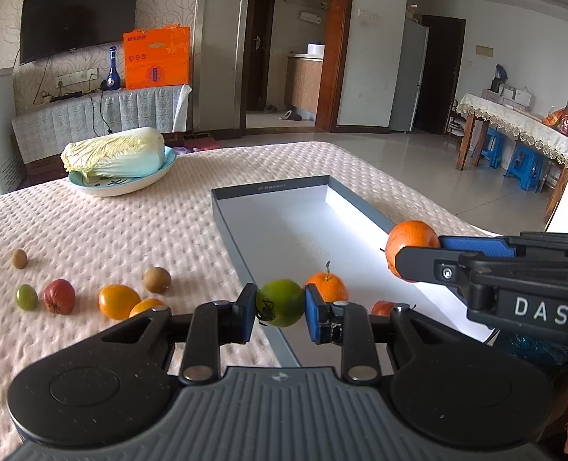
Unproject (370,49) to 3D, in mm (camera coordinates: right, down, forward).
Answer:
(876, -1821, 2279)

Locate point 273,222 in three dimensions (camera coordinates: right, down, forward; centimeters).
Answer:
(-1.4, -1.0, 34.6)

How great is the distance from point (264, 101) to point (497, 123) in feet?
8.906

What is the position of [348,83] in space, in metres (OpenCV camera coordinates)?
(0.640, -1.443, 2.422)

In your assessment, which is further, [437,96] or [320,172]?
[437,96]

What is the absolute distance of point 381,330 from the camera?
0.091 meters

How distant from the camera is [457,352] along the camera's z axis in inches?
2.37

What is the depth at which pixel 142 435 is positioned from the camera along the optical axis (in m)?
0.038

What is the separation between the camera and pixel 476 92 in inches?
116.93

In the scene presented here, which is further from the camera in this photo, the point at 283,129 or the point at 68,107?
the point at 283,129

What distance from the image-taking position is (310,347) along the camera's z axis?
0.671ft

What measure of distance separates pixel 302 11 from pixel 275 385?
12.939 feet

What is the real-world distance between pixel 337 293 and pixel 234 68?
84.10 inches

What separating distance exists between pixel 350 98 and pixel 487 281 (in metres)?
2.870

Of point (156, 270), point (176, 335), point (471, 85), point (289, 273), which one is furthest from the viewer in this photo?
point (471, 85)

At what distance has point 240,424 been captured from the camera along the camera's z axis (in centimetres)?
4.5

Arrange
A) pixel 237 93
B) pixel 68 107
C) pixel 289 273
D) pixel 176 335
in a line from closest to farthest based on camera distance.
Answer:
pixel 176 335
pixel 289 273
pixel 68 107
pixel 237 93

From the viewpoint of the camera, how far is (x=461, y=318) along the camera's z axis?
0.219 meters

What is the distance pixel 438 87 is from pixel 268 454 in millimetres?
4537

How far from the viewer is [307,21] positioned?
9.434 ft

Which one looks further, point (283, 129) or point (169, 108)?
point (283, 129)

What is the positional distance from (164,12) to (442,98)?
12.589 feet

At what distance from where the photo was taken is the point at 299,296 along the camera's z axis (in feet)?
0.455
